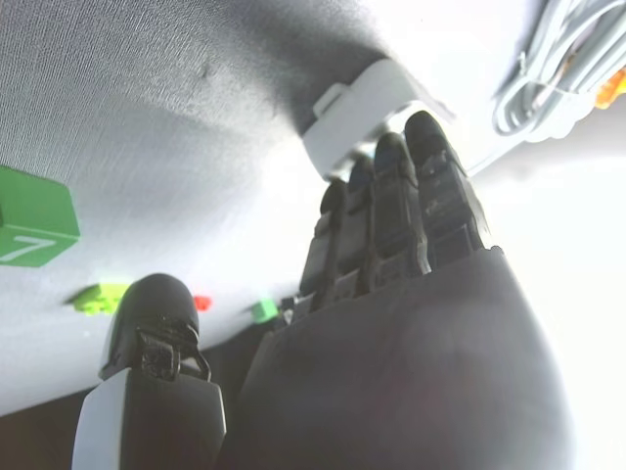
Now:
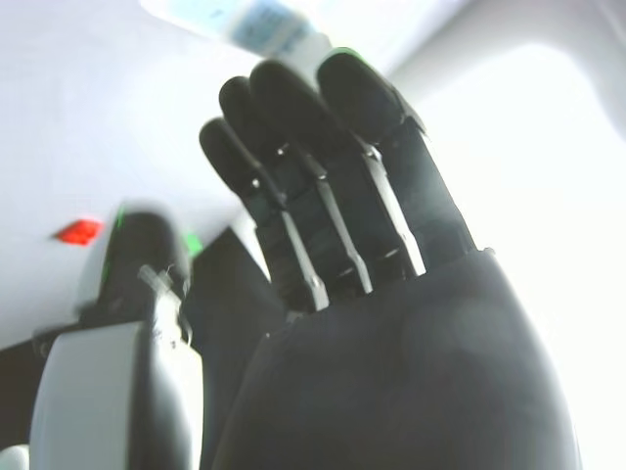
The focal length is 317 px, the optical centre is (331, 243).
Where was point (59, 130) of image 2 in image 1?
[216, 236]
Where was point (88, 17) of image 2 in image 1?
[272, 166]
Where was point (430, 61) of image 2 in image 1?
[523, 161]
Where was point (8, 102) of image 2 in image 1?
[191, 222]
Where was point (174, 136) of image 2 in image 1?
[294, 231]
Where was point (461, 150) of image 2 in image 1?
[549, 245]
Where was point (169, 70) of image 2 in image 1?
[311, 191]
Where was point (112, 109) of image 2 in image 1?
[260, 219]
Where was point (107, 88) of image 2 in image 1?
[262, 207]
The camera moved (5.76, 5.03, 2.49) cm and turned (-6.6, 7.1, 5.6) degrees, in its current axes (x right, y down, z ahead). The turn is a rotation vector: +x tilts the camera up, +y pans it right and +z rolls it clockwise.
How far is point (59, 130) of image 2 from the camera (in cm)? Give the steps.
Match in image 1: (216, 236)
Lens distortion: small
Corrected for the turn = (216, 236) rotated by (6.6, -7.1, -5.6) degrees = (166, 212)
Shift in x = 166 - 59 = 107 px
Pixels from centre = 166 - 331 = -165 px
Depth = (focal length · move right - pixels from centre · move ahead) / shift = (317 · 5.76 - (-165) · 2.49) / 107 = (1825.92 - (-410.85)) / 107 = 2236.77 / 107 = 20.9 cm
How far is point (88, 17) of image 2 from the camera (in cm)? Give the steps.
Match in image 1: (272, 166)
Lens distortion: too large to triangulate
Depth ≈ 15.5 cm
